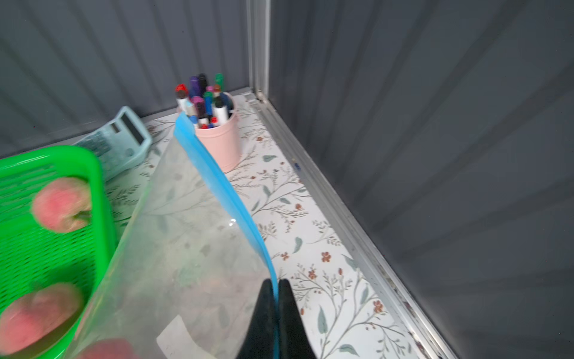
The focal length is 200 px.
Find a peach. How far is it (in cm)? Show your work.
Location: (62, 202)
Endpoints: (61, 177), (61, 232)
Apparent size = 232 - 177 = 55 px
Actual size ≈ 7.4 cm
Distance = focal length × actual size / apparent size = 200 × 7.4 / 55 = 26.9 cm
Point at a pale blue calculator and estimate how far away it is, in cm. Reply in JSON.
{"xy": [120, 142], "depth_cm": 39.4}
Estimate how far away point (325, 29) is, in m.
0.32
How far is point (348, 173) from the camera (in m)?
0.39
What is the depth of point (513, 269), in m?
0.21
